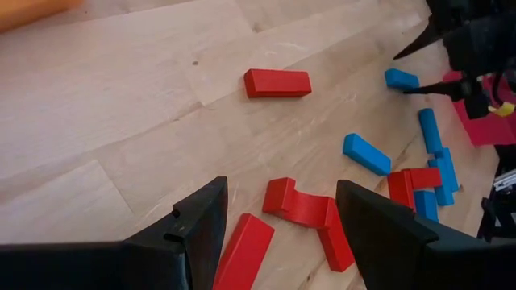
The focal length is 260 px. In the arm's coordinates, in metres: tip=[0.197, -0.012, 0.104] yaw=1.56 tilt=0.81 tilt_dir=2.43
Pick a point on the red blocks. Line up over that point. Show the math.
Red blocks: pixel (302, 208)
Where the gripper would land: (187, 201)
Gap right in the image ≈ 0.105 m
Gap up in the image ≈ -0.005 m
Image right, in the arm's axes = (cos(yaw), sin(yaw)) = (cos(1.56), sin(1.56)) = (0.011, 1.000)
Image up, in the arm's axes = (-sin(yaw), cos(yaw)) = (-1.000, 0.011)
Move = gap right × image right + gap up × image up = 0.105 × (0.011, 1.000) + (-0.005) × (-1.000, 0.011) = (0.006, 0.105) m
Goal = tip + move = (0.197, -0.012) + (0.006, 0.105) = (0.203, 0.093) m
Distance to move = √(0.006² + 0.105²) = 0.105 m
Lined up to begin with (within 0.02 m)? 0.105 ≥ 0.02, so no
